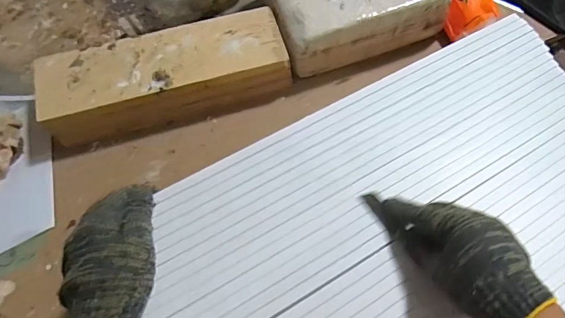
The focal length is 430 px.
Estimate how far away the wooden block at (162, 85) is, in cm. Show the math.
Edge pixels: (35, 106), (287, 49)
Real span ≈ 37.8 cm
Span in the image = sqrt((287 - 35)^2 + (106 - 49)^2) = 258 px
Depth = focal length * real span / span in the image = 430 * 37.8 / 258 = 63.0 cm
